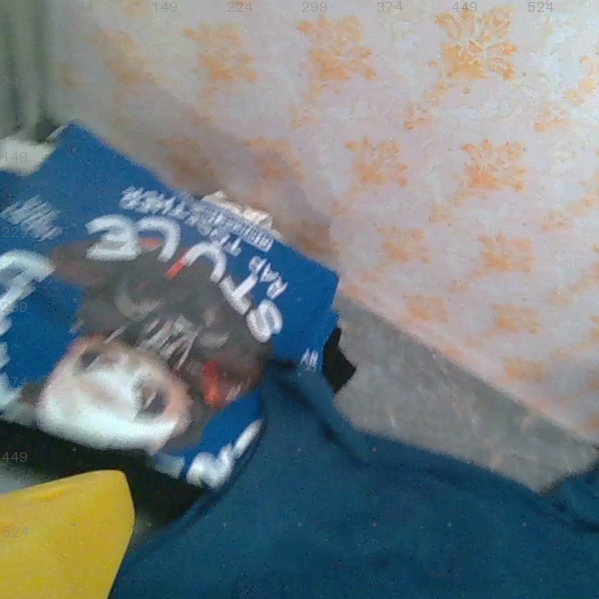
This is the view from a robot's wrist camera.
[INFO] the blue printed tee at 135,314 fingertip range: 0.29 m.
